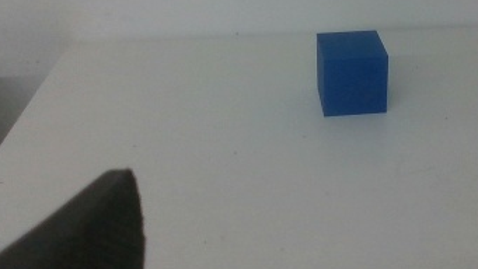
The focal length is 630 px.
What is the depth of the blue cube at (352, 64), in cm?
52.2
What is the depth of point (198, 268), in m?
0.362
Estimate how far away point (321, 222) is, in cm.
39.3
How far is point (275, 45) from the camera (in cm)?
63.7
